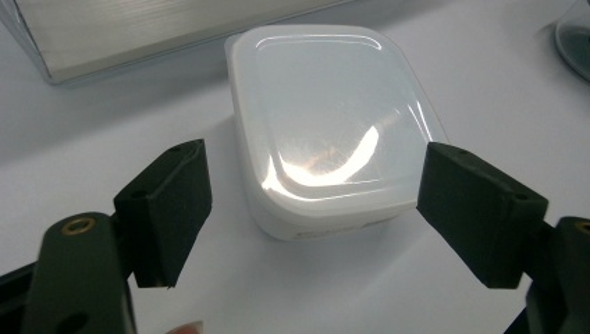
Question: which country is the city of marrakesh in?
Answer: morocco

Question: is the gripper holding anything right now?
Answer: doesn't look like it, the jaws are open

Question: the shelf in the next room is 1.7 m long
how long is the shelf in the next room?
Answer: 1.7 m

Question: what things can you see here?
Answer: white lidded container, clear-edged box, part of a grey round thing, dark gripper jaws

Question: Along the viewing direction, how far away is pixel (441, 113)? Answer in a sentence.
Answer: That's 27.0cm.

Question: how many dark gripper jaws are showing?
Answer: there are two of them.

